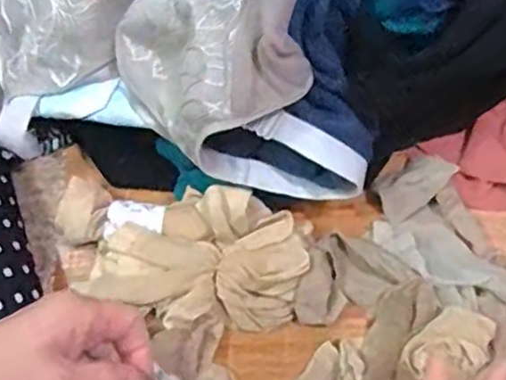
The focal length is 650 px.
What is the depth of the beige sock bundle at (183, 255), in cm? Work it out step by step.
Edge pixels: (63, 235), (309, 246)
Real span: about 22.0 cm
Span in pixels = sqrt((309 - 63)^2 + (246 - 235)^2) = 246 px
Distance from the camera = focal length * real span / span in pixels = 650 * 22.0 / 246 = 58.1 cm
